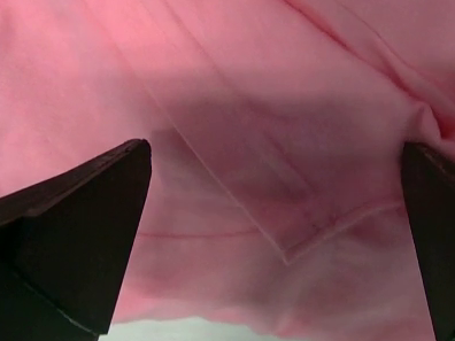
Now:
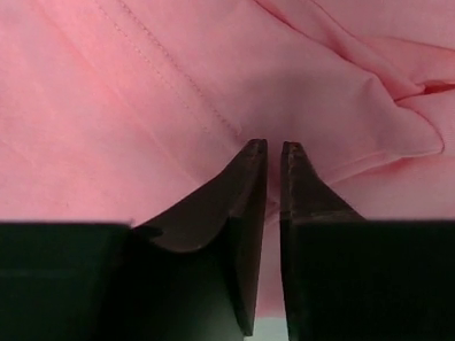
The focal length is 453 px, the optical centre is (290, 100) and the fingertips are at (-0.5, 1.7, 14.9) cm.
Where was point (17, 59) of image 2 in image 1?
[66, 59]
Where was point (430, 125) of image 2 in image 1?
out of view
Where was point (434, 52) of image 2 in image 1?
out of view
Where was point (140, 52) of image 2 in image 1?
[188, 63]
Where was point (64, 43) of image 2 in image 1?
[112, 47]
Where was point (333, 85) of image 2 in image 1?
[380, 110]
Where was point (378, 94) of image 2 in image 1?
[426, 124]
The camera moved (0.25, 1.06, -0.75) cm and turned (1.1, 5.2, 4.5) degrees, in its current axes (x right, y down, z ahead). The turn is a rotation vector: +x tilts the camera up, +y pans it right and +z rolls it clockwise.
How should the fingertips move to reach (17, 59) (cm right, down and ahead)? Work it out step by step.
Same point in image 1: (66, 59)
Lens distortion: small
Corrected for the turn = (66, 59) rotated by (-1.1, -5.2, -4.5) degrees = (10, 86)
Disparity in y = 86 - 59 = 27 px
Pixels from centre = 86 - 100 = -14 px
Depth = (focal length * move down - pixels from centre * move ahead) / disparity = (453 * 1.06 - (-14) * (-0.75)) / 27 = (480.18 - 10.5) / 27 = 469.68 / 27 = 17.4 cm
Right of the camera = (x - centre x) * depth / focal length = (17 - 290) * 17.4 / 453 = -10.5 cm
Down from the camera = (y - centre y) * depth / focal length = (59 - 100) * 17.4 / 453 = -1.6 cm
From the fingertips = (right, down, depth) - fingertips = (-10.5, -1.6, 17.4) - (-0.5, 1.7, 14.9) = (-10.0, -3.3, 2.5) cm
Between the fingers? no
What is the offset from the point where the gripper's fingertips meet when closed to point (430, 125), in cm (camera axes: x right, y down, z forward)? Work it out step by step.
Same point in image 1: out of view, so can't triangulate
Estimated depth: about 15.4 cm
Right of the camera = (x - centre x) * depth / focal length = (430 - 290) * 15.4 / 453 = 4.8 cm
Down from the camera = (y - centre y) * depth / focal length = (125 - 100) * 15.4 / 453 = 0.8 cm
From the fingertips = (right, down, depth) - fingertips = (4.8, 0.8, 15.4) - (-0.5, 1.7, 14.9) = (5.3, -0.9, 0.5) cm
Between the fingers? no
